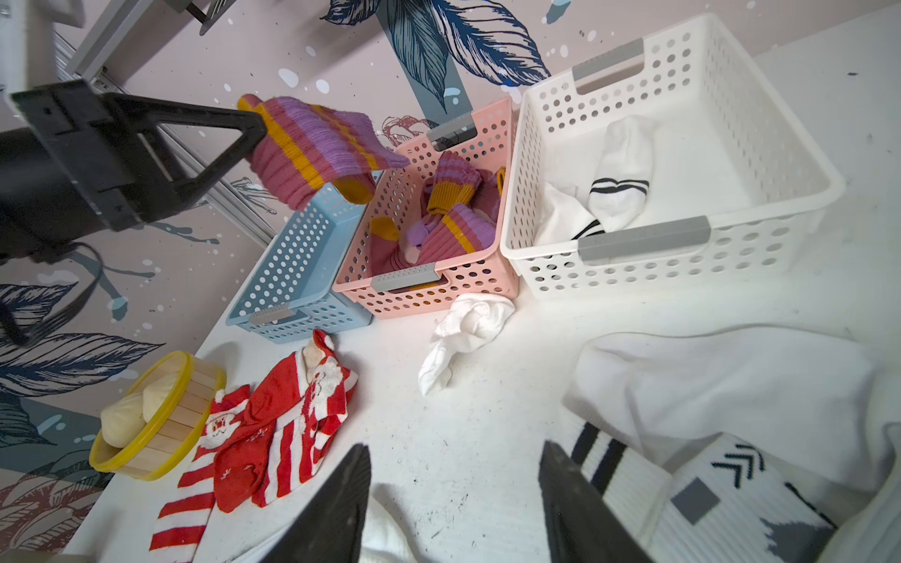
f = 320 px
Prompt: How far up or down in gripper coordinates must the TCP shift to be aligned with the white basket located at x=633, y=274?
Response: 2.6 cm down

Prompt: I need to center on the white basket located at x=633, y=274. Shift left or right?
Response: Right

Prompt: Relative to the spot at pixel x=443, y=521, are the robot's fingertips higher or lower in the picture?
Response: Higher

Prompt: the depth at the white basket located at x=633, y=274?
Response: 26.2 cm

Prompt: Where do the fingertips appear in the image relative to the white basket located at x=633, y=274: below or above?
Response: Below

